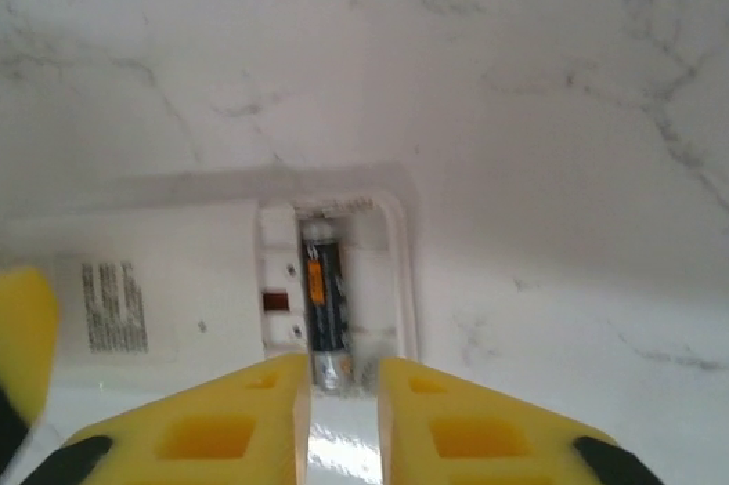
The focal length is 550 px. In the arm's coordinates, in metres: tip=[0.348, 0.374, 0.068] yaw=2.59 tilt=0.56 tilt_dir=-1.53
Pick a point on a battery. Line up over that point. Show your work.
Battery: at (321, 252)
Going straight down, the gripper lands at: (412, 316)
Error right in the image ≈ -0.020 m
Error up in the image ≈ 0.017 m
Image right, in the arm's axes = (cos(yaw), sin(yaw)) = (cos(2.59), sin(2.59)) = (-0.852, 0.524)
Image up, in the arm's axes = (-sin(yaw), cos(yaw)) = (-0.524, -0.852)
Move = error right · image right + error up · image up = -0.020 · (-0.852, 0.524) + 0.017 · (-0.524, -0.852) = (0.008, -0.025) m
Target = tip + move = (0.348, 0.374) + (0.008, -0.025) = (0.356, 0.349) m
Length of the move = √(0.008² + (-0.025)²) = 0.026 m
Lined up already (within 0.02 m)? 0.026 ≥ 0.02, so no
